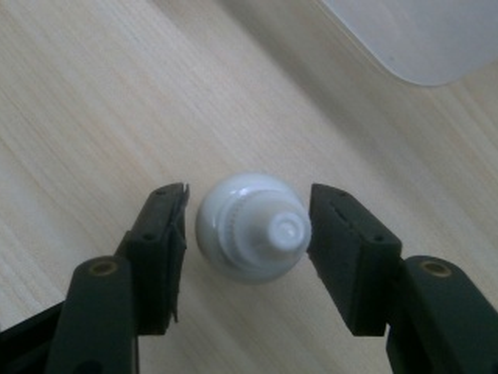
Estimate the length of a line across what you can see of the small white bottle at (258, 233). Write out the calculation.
True size ~ 2.8 cm
Edge pixels: (213, 188), (291, 266)
Apparent size = sqrt((291 - 213)**2 + (266 - 188)**2) = 110 px
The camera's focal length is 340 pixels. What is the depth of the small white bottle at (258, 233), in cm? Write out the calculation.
Distance = focal length * true size / apparent size = 340 * 2.8 / 110 = 8.7 cm
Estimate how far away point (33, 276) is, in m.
0.135
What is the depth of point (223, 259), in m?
0.086
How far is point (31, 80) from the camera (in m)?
0.140
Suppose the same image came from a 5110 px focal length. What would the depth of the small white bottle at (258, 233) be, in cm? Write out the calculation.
Distance = focal length * true size / apparent size = 5110 * 2.8 / 110 = 130.1 cm
